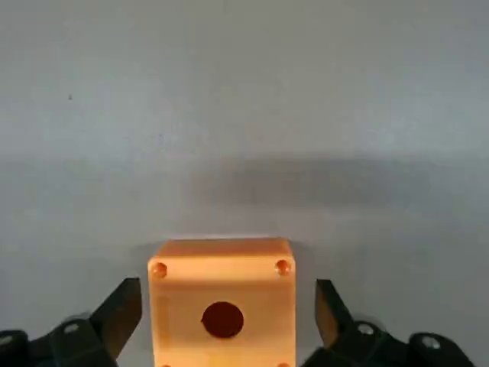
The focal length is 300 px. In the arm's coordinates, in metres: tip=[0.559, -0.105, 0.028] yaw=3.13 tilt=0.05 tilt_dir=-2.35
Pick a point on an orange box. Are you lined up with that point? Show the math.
Orange box: pixel (221, 302)
Spot straight below the gripper: (230, 283)
Gap right in the image ≈ -0.004 m
Gap up in the image ≈ -0.010 m
Image right, in the arm's axes = (cos(yaw), sin(yaw)) = (cos(3.13), sin(3.13)) = (-1.000, 0.012)
Image up, in the arm's axes = (-sin(yaw), cos(yaw)) = (-0.012, -1.000)
Move = gap right × image right + gap up × image up = -0.004 × (-1.000, 0.012) + (-0.010) × (-0.012, -1.000) = (0.004, 0.010) m
New position = tip + move = (0.559, -0.105) + (0.004, 0.010) = (0.563, -0.095) m
Length of the move = √(0.004² + 0.010²) = 0.011 m
Lined up (within 0.02 m)? 0.011 < 0.02, so yes
